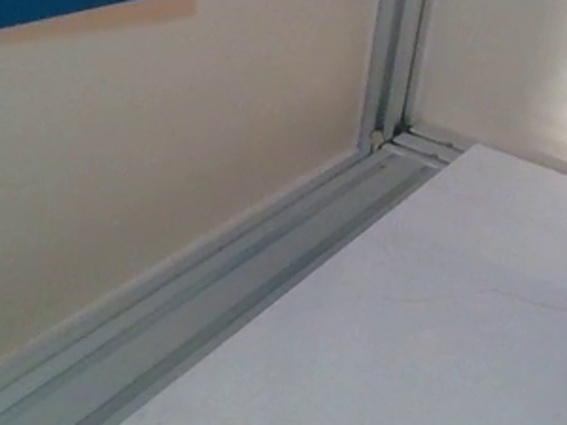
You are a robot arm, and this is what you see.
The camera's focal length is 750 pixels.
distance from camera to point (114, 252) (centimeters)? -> I'd say 44.0 centimeters.
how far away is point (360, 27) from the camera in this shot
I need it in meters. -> Approximately 0.582 meters.
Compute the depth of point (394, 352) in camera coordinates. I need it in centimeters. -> Roughly 35.9 centimeters.
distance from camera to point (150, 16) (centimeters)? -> Roughly 39.5 centimeters.
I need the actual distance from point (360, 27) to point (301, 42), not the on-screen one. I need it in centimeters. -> It comes to 8.1 centimeters.
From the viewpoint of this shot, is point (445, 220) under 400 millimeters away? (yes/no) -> no
